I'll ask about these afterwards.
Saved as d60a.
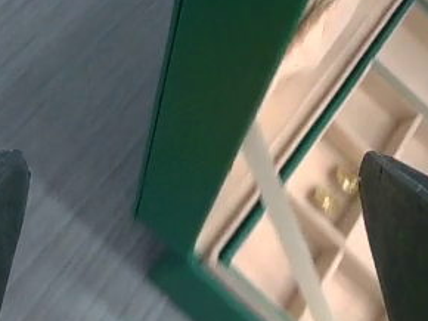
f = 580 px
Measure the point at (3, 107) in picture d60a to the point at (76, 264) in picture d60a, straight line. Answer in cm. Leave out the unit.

8.6

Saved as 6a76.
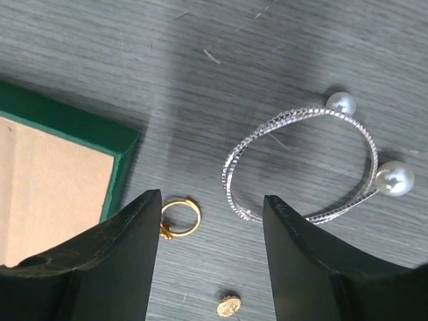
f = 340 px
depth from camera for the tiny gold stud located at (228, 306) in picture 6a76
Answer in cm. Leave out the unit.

20.0

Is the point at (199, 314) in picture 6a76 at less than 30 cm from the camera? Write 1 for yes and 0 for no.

1

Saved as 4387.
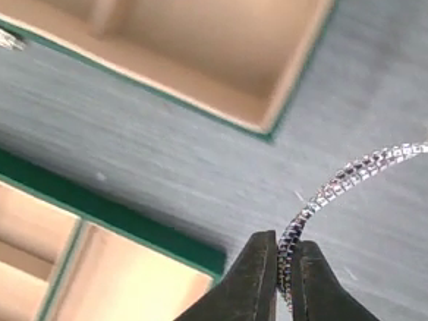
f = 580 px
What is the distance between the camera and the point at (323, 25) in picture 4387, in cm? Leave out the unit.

25.0

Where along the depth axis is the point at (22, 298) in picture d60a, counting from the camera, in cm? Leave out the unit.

26.6

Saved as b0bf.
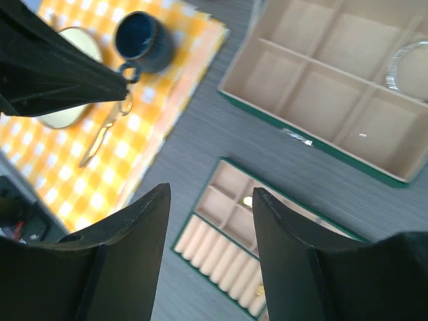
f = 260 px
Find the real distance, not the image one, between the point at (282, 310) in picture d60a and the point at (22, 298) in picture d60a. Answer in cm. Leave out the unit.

11.6

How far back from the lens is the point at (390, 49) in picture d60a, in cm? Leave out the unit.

35.5

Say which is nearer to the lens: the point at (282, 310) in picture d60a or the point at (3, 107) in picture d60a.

point at (282, 310) in picture d60a

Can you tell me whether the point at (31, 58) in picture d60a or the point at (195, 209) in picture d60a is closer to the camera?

point at (195, 209) in picture d60a

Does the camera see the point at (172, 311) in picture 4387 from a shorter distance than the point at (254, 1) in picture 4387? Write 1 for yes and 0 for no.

0

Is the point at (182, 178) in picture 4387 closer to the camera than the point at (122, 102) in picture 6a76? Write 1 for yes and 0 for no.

0

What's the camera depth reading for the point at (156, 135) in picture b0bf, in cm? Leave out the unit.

42.5

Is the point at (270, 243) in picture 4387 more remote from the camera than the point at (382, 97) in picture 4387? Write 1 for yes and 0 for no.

0

